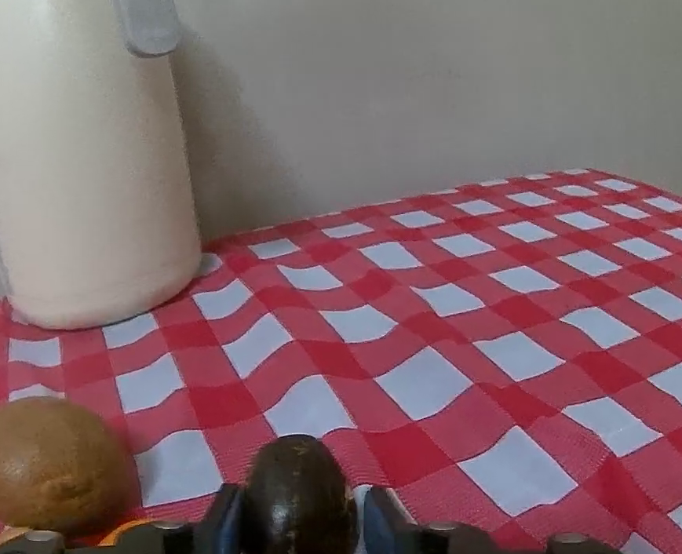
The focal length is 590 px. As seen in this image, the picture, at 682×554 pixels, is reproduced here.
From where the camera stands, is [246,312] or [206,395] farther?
[246,312]

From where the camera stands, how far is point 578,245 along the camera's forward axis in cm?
37.0

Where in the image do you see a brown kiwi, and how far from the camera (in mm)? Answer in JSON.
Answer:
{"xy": [52, 466], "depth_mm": 151}

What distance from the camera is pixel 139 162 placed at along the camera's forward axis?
0.955 feet

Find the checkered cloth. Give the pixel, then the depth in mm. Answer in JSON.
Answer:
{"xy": [541, 351], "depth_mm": 255}

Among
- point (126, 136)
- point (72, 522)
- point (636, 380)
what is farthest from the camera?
point (126, 136)

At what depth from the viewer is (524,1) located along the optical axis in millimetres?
505

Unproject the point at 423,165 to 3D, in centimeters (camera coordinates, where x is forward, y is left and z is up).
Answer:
(51.4, -7.3, 10.0)

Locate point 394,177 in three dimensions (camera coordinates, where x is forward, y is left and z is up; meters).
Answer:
(0.505, -0.047, 0.087)

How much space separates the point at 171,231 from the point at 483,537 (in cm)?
26.7

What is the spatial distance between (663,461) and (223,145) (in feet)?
1.197

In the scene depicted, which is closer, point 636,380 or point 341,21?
point 636,380

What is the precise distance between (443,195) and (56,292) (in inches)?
12.32

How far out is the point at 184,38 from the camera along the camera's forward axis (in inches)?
15.56

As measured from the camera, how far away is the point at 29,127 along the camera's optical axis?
0.255m

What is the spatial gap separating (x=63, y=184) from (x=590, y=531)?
273 millimetres

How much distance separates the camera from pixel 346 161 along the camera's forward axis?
0.482 m

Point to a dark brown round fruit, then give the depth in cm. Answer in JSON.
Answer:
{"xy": [301, 517], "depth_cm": 11.7}

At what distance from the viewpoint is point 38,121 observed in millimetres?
254

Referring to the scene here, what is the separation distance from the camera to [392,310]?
293mm
